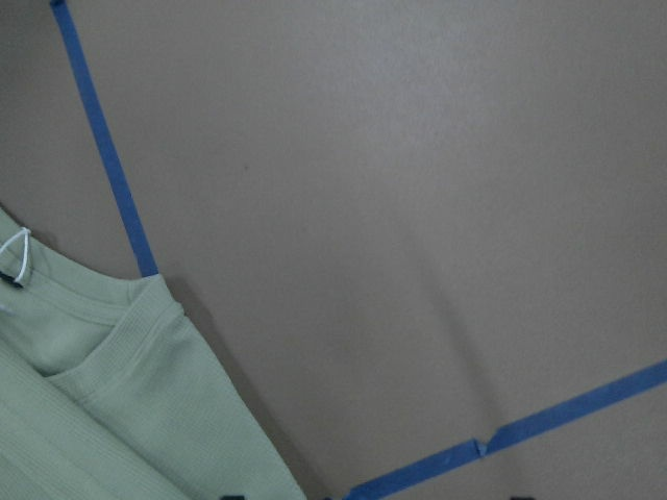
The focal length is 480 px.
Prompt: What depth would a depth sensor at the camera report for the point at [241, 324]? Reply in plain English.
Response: It's about 261 mm away.

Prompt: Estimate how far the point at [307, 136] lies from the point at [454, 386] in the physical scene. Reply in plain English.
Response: I get 157 mm.

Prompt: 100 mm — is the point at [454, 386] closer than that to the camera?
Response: No.

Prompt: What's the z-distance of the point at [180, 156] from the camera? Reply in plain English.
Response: It's roughly 282 mm from the lens.

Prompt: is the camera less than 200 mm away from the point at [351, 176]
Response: No.

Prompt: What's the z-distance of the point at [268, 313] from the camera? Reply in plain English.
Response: The point at [268, 313] sits about 260 mm away.

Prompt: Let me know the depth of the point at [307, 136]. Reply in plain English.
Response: Close to 275 mm.

